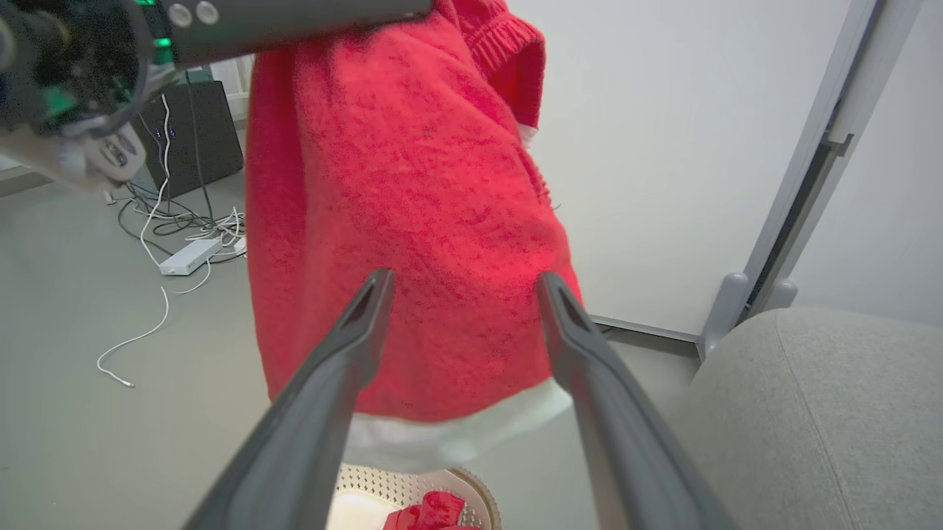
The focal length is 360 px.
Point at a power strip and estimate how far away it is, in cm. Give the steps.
Pixel: (191, 256)
Edges: (165, 275), (219, 238)
Size in pixels = sqrt((219 - 165)^2 + (275 - 238)^2) = 65 px
True size ≈ 20.8 cm
Depth = focal length * true size / size in pixels = 360 * 20.8 / 65 = 115.2 cm
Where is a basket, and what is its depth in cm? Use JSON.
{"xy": [391, 488], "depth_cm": 50.2}
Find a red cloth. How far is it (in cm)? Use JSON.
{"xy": [394, 181], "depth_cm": 10.6}
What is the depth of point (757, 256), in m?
0.63
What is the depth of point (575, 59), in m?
0.57
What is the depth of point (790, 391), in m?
0.32
